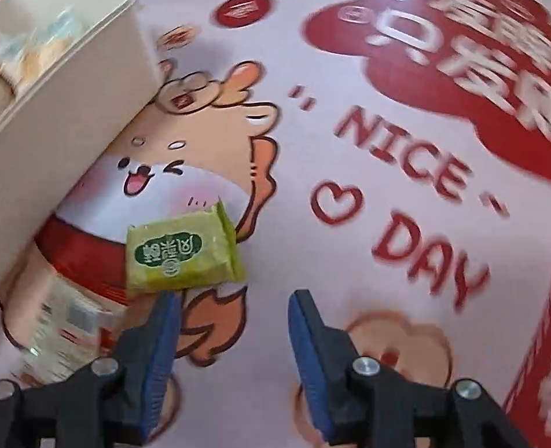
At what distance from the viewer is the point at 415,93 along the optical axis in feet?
0.758

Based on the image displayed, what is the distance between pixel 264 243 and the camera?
7.75 inches

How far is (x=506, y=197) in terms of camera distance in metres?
0.193

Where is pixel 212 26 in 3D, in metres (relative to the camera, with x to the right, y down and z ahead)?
(-0.054, -0.180, 0.283)

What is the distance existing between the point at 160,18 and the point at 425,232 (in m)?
0.312

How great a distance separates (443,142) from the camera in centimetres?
21.3

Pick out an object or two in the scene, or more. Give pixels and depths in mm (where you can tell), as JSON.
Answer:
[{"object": "bin", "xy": [18, 179], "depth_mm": 172}, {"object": "tablecloth", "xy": [348, 445]}]

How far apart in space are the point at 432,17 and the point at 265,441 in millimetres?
354

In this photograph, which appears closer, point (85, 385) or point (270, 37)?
point (85, 385)

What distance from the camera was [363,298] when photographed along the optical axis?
0.589ft

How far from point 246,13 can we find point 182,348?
0.935 feet

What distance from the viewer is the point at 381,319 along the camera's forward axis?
6.87 inches

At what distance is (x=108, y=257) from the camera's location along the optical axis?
0.201m

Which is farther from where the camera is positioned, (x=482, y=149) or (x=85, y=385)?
(x=482, y=149)

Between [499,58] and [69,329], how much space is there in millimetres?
379

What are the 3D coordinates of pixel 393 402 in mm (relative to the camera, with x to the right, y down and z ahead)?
(26, 38, 67)

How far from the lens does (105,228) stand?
209 millimetres

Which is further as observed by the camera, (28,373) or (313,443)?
(28,373)
